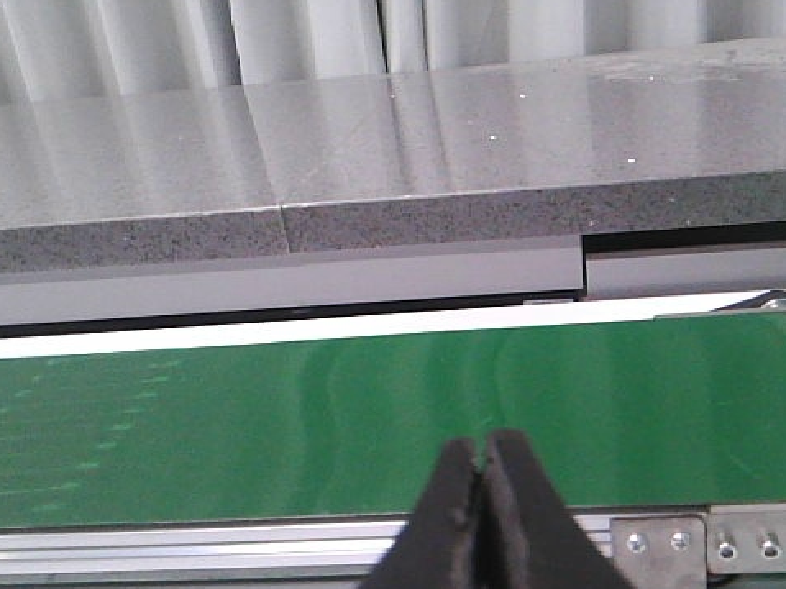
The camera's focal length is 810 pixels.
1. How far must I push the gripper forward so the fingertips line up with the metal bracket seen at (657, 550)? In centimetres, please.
14.6 cm
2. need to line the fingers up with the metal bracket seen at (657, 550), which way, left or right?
Right
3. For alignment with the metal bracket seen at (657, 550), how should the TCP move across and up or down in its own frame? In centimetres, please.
Right 6.2 cm / down 12.8 cm
